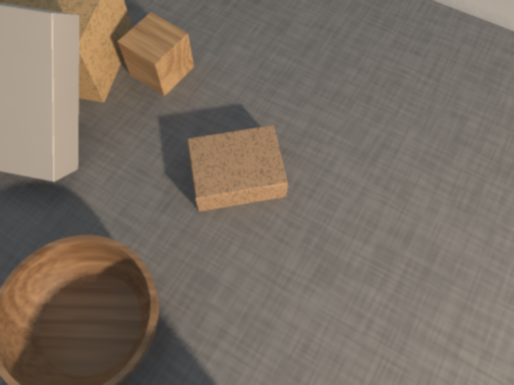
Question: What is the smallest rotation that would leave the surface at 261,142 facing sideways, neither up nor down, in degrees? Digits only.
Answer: 90

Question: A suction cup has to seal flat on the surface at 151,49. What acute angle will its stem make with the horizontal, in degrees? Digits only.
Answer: 90

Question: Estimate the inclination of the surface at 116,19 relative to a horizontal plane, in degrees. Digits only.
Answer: 90

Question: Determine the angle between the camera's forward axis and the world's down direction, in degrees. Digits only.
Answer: 26

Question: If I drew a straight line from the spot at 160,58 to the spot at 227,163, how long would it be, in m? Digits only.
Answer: 0.093

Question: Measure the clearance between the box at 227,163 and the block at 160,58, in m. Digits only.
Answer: 0.057

